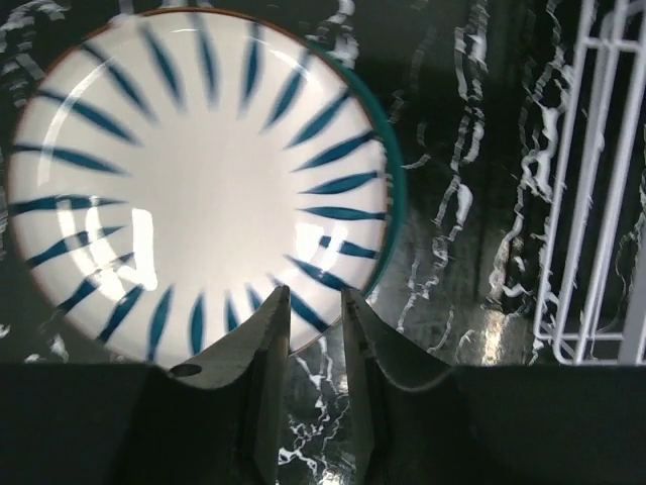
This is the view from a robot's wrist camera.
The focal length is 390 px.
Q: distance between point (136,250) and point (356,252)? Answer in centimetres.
13.3

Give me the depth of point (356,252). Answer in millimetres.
242

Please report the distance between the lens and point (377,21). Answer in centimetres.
24.7

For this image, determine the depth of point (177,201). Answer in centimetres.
23.4

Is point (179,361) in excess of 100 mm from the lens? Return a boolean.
true

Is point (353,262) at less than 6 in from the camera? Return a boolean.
false

